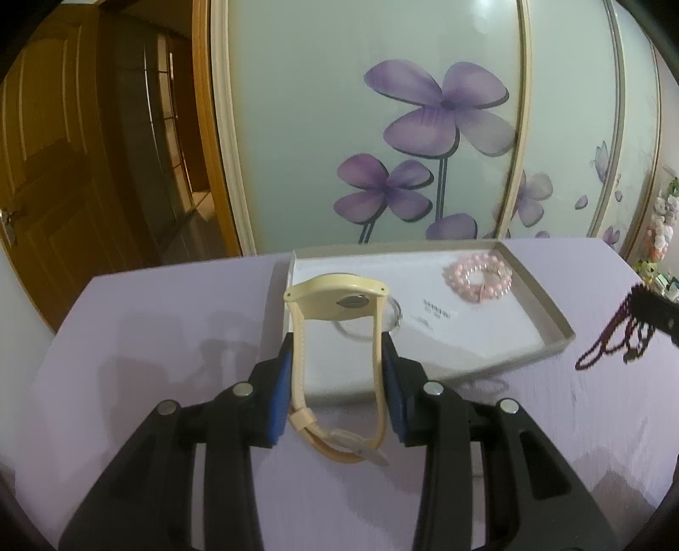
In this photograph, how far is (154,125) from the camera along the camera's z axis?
1.473 metres

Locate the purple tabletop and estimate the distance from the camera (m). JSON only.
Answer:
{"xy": [170, 322], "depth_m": 0.254}

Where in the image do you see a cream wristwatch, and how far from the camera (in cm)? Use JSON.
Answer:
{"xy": [338, 299], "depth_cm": 11.5}

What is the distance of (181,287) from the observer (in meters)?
0.305

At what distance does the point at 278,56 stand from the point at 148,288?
1.748ft

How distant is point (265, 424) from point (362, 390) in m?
0.120

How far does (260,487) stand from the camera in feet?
0.434

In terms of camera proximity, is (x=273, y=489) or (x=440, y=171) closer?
(x=273, y=489)

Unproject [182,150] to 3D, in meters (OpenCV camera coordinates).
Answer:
(-1.659, -1.349, 2.172)

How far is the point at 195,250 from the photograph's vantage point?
186.9 cm

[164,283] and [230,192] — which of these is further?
[230,192]

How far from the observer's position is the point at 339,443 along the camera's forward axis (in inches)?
3.81

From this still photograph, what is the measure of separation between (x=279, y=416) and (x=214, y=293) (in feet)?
0.850

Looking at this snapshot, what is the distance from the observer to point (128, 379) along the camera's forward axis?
188 mm

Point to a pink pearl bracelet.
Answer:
(478,278)

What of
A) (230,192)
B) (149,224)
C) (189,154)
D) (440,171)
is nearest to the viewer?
(230,192)

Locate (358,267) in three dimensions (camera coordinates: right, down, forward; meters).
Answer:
(0.024, -0.011, 0.322)

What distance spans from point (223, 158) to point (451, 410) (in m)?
0.642

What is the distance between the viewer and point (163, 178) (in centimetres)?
172.7

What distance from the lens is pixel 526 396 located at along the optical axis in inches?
6.83
